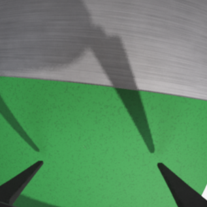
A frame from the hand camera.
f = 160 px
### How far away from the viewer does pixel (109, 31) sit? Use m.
~0.125 m

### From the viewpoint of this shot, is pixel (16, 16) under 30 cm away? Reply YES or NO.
YES

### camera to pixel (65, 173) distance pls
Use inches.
~5.7 in

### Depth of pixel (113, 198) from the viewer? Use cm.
~14.7 cm

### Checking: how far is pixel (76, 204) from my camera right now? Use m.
~0.150 m

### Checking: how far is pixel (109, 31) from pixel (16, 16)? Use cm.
~9.8 cm

